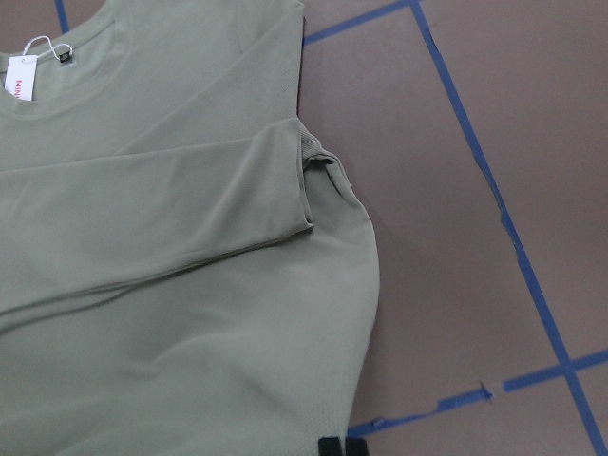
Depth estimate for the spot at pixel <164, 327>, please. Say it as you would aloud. Forty-five centimetres
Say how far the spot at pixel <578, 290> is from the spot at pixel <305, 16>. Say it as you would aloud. Forty centimetres
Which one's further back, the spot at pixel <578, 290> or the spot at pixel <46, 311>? The spot at pixel <46, 311>
